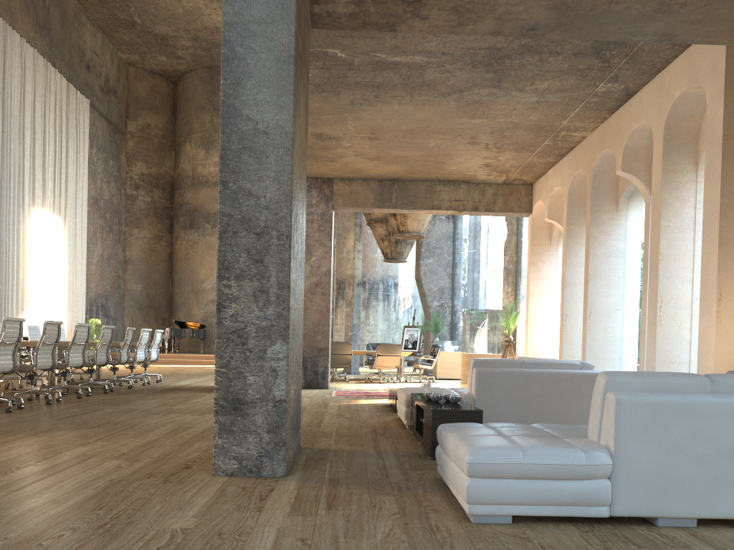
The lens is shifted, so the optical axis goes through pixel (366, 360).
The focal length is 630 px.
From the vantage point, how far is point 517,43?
6.24 m

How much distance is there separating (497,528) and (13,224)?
1718 cm

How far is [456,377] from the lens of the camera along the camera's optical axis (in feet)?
52.7

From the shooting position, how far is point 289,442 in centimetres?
400

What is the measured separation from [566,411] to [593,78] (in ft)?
12.3

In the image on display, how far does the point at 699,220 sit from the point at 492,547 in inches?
221

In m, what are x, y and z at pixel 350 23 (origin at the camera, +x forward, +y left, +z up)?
(4.79, 0.12, 2.56)

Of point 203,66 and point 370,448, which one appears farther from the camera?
point 203,66

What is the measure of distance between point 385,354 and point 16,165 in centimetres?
1105

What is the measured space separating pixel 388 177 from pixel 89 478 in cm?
887

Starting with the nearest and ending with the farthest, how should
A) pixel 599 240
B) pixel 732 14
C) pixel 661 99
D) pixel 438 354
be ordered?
pixel 732 14 → pixel 661 99 → pixel 599 240 → pixel 438 354

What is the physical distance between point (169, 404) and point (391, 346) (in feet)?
21.2

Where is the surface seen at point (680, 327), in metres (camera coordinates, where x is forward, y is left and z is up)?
(6.76, -3.37, 0.35)

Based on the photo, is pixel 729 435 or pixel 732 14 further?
pixel 732 14

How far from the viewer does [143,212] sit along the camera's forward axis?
25169mm

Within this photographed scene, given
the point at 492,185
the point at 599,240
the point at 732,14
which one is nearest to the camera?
the point at 732,14

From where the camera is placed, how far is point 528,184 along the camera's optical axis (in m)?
11.5

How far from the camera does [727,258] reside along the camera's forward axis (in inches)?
223

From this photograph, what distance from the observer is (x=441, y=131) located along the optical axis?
8.83 meters

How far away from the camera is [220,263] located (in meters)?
3.80

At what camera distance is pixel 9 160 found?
1609 cm

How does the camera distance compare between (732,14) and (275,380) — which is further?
(732,14)

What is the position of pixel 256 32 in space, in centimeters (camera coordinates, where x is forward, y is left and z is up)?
(378, 66, 197)
